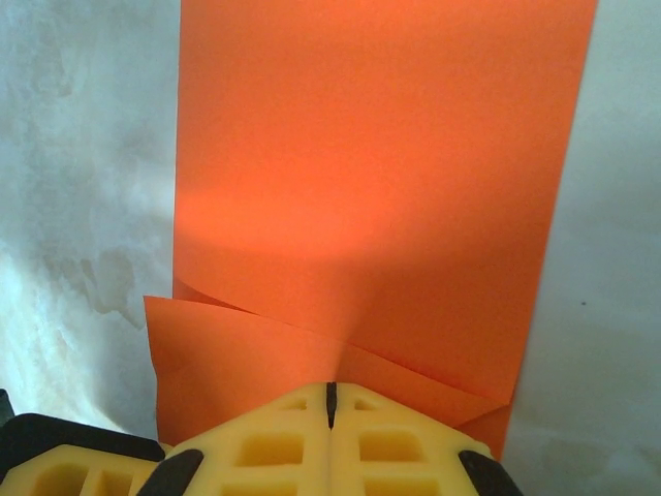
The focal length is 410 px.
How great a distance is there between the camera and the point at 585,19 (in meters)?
0.061

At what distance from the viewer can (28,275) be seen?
19.8 centimetres

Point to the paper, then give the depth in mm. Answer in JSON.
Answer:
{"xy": [382, 155], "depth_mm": 82}

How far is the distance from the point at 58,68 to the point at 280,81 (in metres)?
0.119

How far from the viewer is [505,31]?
68 millimetres

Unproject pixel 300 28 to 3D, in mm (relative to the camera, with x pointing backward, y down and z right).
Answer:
(-91, -51, -7)

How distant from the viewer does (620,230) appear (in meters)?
0.062

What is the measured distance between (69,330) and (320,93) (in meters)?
0.159

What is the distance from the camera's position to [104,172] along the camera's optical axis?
14.6cm

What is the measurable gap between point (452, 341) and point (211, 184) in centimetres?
7.6

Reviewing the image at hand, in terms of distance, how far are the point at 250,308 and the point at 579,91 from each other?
86 millimetres

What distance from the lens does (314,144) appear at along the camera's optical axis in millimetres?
92

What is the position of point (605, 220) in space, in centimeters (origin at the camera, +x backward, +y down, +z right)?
(-6.3, -0.5, 4.3)

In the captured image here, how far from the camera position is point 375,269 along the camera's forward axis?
0.282 ft

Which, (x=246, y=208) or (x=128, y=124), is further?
(x=128, y=124)

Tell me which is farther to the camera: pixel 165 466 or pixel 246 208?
pixel 246 208

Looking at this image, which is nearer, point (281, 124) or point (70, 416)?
point (281, 124)

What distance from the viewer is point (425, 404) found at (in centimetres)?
8.2
